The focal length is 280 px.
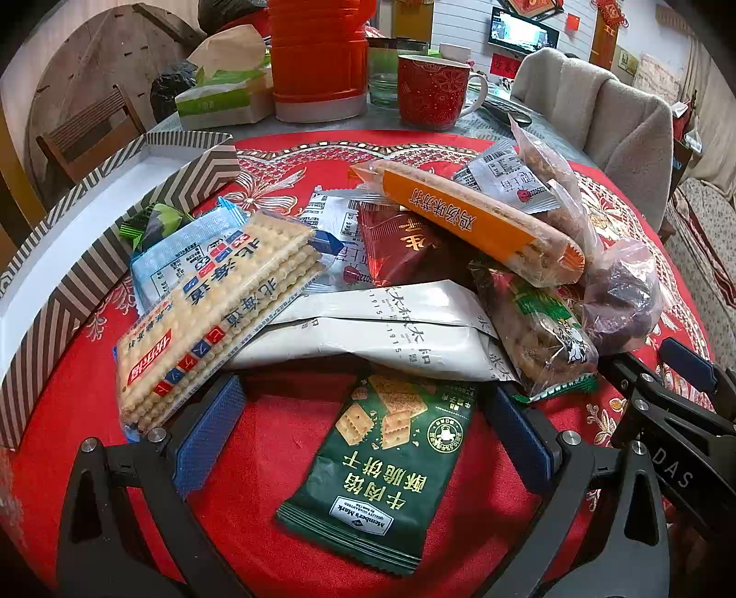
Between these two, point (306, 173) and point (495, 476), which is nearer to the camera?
point (495, 476)

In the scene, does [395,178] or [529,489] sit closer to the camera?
[529,489]

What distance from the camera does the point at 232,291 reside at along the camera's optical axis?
0.09m

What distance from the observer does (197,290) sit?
0.333 ft

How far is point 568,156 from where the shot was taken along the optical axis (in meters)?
0.30

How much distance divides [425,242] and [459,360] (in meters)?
0.05

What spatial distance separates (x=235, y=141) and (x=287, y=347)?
0.30m

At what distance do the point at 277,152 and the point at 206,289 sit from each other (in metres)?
0.20

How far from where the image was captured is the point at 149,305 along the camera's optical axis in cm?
11.6

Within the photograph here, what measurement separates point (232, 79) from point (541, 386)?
0.43 meters

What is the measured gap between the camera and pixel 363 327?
0.10m

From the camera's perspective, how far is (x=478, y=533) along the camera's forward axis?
74 millimetres

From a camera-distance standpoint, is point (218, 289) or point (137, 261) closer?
point (218, 289)

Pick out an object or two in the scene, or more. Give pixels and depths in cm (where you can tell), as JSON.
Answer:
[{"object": "red mug", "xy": [433, 92], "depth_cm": 23.3}, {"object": "orange-banded cracker pack", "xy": [474, 221], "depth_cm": 10.2}, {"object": "long clear cracker pack", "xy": [216, 318]}, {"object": "white pack", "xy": [377, 331], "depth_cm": 9.6}, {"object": "dark green cracker pack", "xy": [382, 465], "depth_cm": 8.6}, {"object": "green tissue pack", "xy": [221, 97], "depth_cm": 25.6}]

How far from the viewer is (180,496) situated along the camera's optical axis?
1.72 inches

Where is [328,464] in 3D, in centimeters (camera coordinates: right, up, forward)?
(-1.3, -5.7, 8.8)

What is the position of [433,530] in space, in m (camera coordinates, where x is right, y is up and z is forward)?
(0.025, -0.083, 0.076)

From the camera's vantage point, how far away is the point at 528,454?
0.07m
